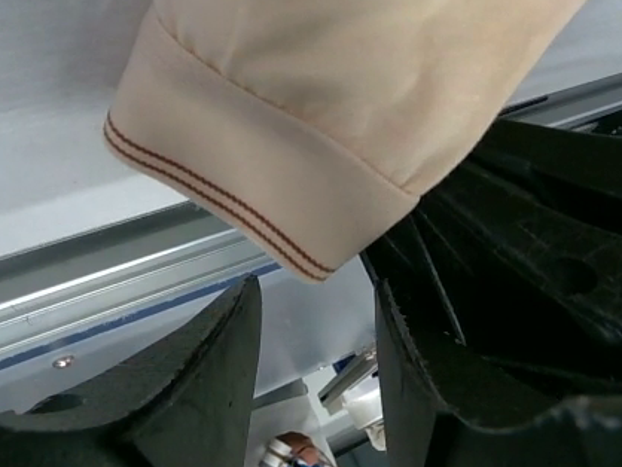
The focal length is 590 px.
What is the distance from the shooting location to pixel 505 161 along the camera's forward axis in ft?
0.423

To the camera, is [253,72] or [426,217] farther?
[426,217]

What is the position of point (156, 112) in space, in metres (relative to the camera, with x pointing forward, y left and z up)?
(0.110, 0.029, 0.023)

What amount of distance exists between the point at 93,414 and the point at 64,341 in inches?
9.12

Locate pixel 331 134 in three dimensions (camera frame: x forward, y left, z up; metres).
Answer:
(0.105, -0.004, 0.018)

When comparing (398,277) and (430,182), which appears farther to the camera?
(398,277)

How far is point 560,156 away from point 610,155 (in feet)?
0.035

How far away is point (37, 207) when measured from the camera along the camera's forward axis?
0.170m

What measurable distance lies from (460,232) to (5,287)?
0.541 feet

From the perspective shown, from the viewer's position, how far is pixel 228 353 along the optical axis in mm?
101

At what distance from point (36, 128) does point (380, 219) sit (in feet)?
0.283

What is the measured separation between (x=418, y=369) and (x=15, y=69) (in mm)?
101

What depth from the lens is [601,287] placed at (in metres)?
0.108

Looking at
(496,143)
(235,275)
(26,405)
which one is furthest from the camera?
(26,405)

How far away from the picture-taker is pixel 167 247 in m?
0.237

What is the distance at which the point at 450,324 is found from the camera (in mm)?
136

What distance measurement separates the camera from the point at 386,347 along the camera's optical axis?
0.111 metres

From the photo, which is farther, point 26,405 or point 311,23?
point 26,405

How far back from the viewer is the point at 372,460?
2145 mm

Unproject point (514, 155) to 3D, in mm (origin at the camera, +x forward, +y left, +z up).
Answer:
(128, -45, 17)

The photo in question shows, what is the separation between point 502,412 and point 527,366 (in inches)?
2.50

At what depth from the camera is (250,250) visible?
281 millimetres

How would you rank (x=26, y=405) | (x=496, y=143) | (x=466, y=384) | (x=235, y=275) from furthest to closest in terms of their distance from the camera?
(x=26, y=405)
(x=235, y=275)
(x=496, y=143)
(x=466, y=384)
